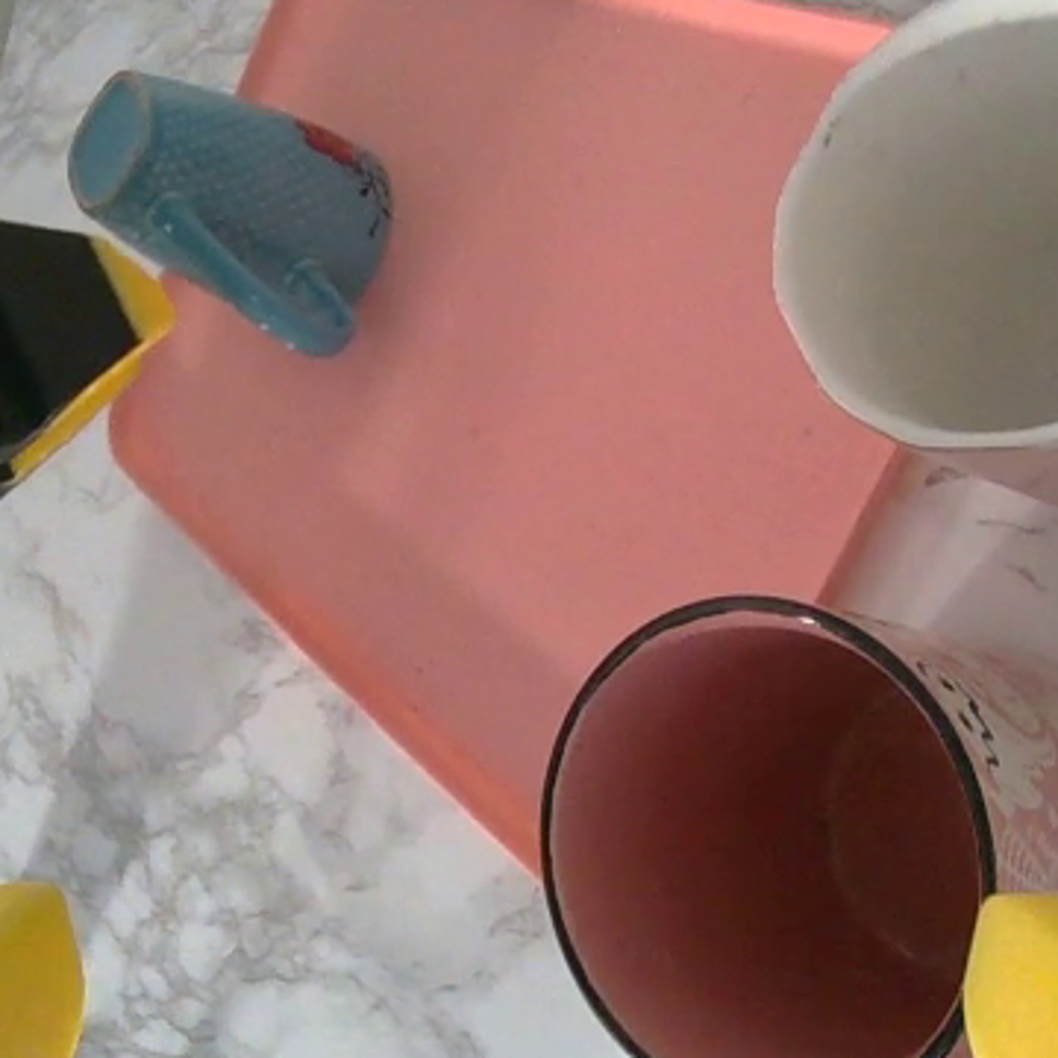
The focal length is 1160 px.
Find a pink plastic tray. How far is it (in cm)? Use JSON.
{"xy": [571, 433], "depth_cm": 38.6}
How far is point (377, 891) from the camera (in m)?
0.412
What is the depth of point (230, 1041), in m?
0.449
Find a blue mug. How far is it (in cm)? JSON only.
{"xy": [245, 198], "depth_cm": 42.3}
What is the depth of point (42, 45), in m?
0.734
